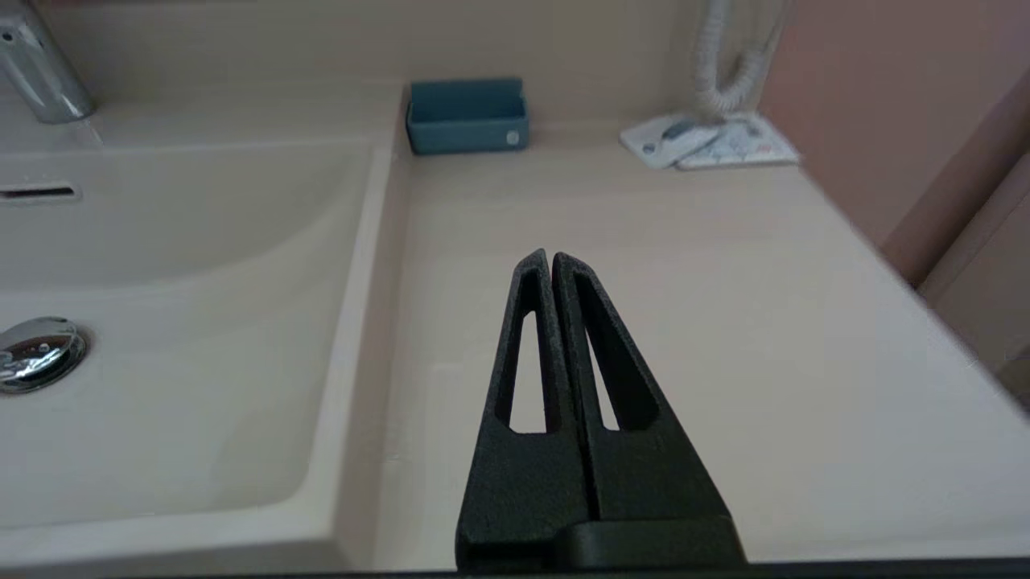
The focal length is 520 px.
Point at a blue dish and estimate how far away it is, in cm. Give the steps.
Position in the image: (467, 117)
Edges: (465, 80), (468, 153)
Apparent size = sqrt((468 - 465)**2 + (153 - 80)**2) = 73 px
Physical size ~ 7.4 cm
Distance from the camera = focal length * physical size / apparent size = 520 * 7.4 / 73 = 52.7 cm
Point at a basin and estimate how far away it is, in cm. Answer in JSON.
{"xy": [160, 322], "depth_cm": 43.1}
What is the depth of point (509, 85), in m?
0.513
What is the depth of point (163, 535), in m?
0.218
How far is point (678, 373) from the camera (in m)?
0.337
